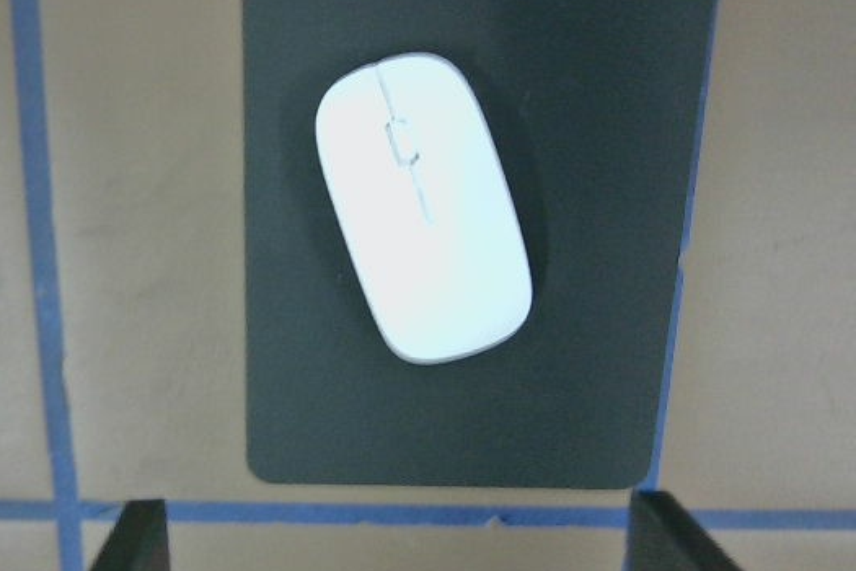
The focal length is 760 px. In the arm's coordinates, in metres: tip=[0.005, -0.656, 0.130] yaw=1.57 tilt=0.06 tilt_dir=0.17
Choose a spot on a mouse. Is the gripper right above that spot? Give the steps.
Mouse: pixel (416, 181)
Spot straight below the gripper: (365, 329)
Gap right in the picture ≈ 0.017 m
Gap up in the picture ≈ 0.060 m
Picture right, in the arm's axes = (cos(yaw), sin(yaw)) = (cos(1.57), sin(1.57)) = (0.001, 1.000)
Picture up, in the arm's axes = (-sin(yaw), cos(yaw)) = (-1.000, 0.001)
Move = gap right * picture right + gap up * picture up = 0.017 * (0.001, 1.000) + 0.060 * (-1.000, 0.001) = (-0.060, 0.017) m
New position = tip + move = (0.005, -0.656) + (-0.060, 0.017) = (-0.055, -0.639) m
Distance to move = sqrt((-0.060)^2 + 0.017^2) = 0.062 m
Lined up (within 0.02 m)? 0.062 >= 0.02, so no
